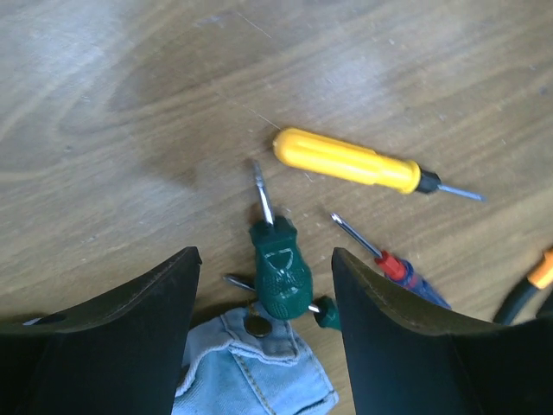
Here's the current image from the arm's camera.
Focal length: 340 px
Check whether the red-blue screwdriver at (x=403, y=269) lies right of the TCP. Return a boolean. True
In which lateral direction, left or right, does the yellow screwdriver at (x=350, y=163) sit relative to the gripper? right
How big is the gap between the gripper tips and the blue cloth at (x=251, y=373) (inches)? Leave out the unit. 3.2
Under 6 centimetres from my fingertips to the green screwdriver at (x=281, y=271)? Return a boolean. True
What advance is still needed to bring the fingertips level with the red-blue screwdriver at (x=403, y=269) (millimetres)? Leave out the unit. 35
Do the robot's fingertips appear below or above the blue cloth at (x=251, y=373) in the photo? Above
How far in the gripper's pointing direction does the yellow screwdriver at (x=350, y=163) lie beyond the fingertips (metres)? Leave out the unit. 0.045
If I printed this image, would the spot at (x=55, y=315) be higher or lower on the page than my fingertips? Lower
